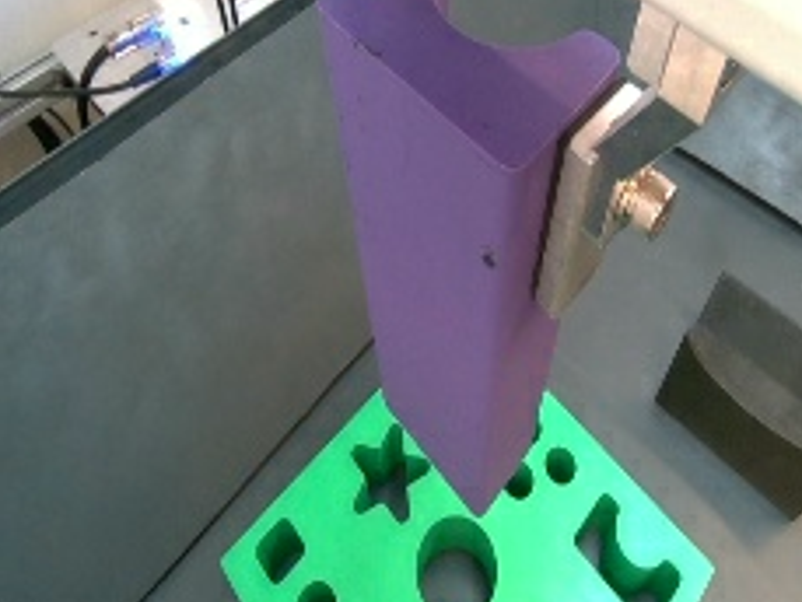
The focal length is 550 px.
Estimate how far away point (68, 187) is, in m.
0.361
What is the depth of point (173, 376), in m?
0.399
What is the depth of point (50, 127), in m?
0.833
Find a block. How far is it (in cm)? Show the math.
Location: (583, 589)
Edges: (225, 565), (709, 565)
Size in the image = 709 - 225 = 484 px
True size ≈ 31.4 cm
Distance = focal length * true size / size in the image = 550 * 31.4 / 484 = 35.7 cm
